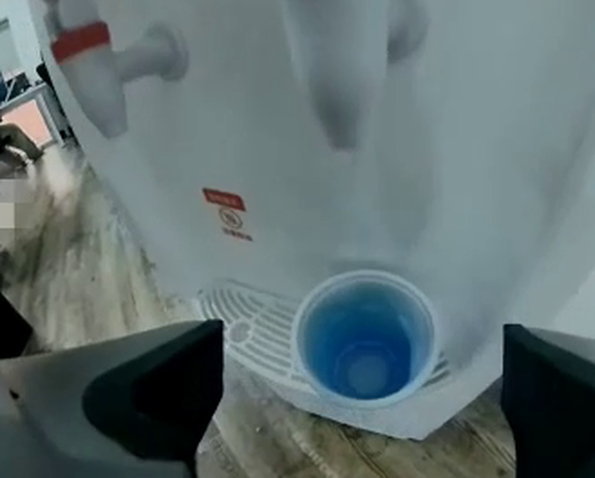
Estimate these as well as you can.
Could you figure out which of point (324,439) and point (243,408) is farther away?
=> point (243,408)
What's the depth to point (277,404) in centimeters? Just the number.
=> 44.6
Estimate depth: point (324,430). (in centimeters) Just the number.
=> 40.8
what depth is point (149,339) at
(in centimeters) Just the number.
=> 7.6
